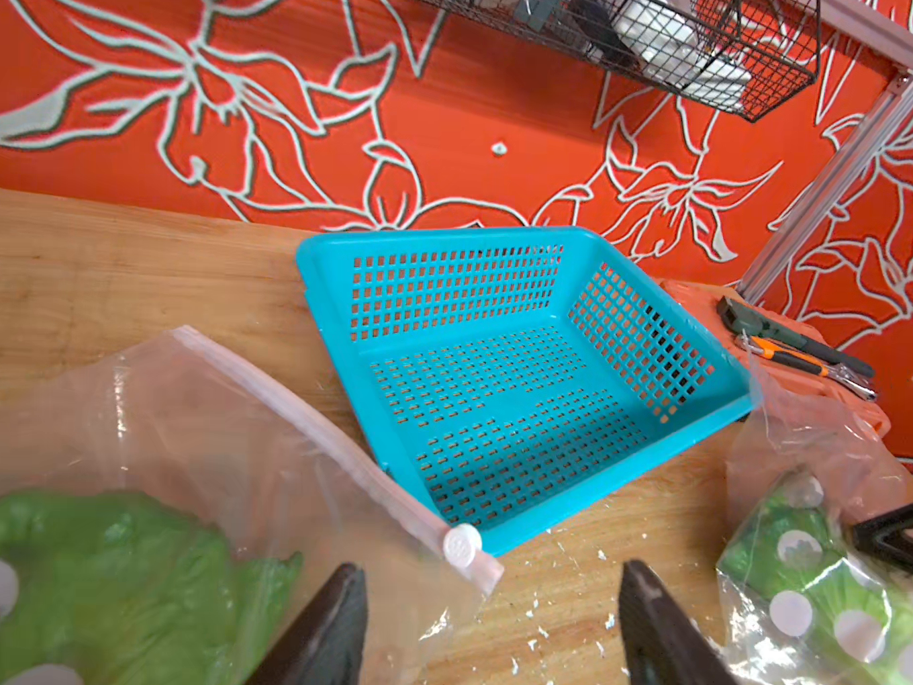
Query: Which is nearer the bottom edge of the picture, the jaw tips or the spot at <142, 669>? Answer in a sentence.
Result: The spot at <142, 669> is nearer the bottom of the picture than the jaw tips.
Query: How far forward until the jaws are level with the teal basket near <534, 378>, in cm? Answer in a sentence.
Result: Moving straight along its axis, the tool tip reaches the level of the teal basket near <534, 378> after 34.0 cm.
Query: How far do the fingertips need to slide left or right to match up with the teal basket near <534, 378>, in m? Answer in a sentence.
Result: The lateral move that lines the hand up with the teal basket near <534, 378> is 0.047 m right.
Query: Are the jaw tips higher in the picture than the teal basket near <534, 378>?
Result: No.
